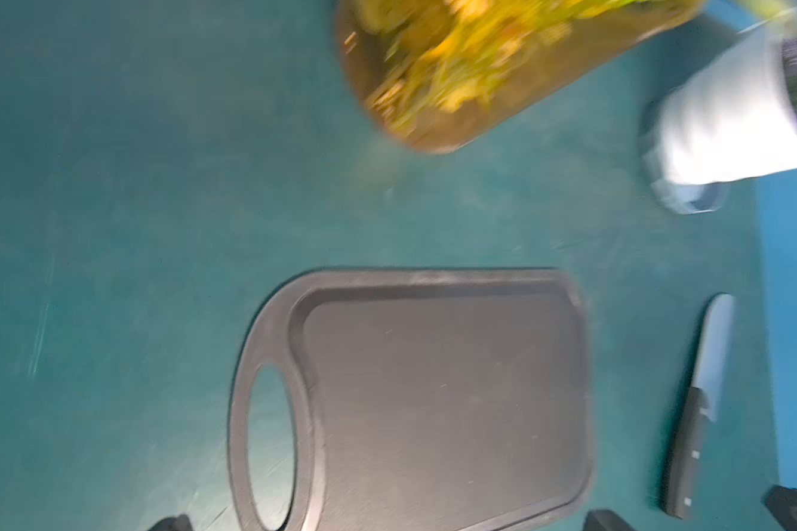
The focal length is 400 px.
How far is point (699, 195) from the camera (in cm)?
45.4
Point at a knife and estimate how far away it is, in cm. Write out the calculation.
Position in the image: (701, 407)
Opposite edges: (672, 515), (729, 294)
Span in the image = √((729 - 672)² + (515 - 294)²) = 228 px
Physical span ≈ 25.5 cm
Depth = focal length · physical span / span in the image = 400 · 25.5 / 228 = 44.7 cm
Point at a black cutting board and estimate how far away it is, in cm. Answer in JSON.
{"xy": [434, 365], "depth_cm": 30.0}
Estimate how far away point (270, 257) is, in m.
0.251
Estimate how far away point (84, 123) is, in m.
0.212
